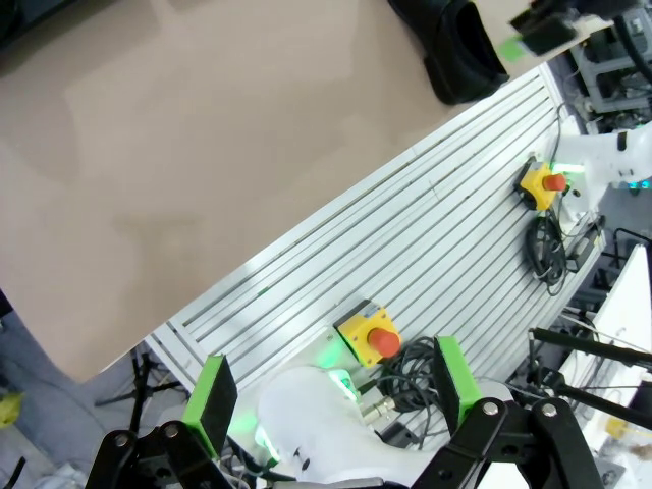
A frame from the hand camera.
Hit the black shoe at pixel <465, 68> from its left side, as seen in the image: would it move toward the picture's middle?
no
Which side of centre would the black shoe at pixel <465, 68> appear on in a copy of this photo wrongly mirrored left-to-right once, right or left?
left
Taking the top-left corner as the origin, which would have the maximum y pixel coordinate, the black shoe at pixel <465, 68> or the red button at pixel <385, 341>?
the red button
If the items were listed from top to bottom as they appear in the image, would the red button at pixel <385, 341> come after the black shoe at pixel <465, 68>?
yes
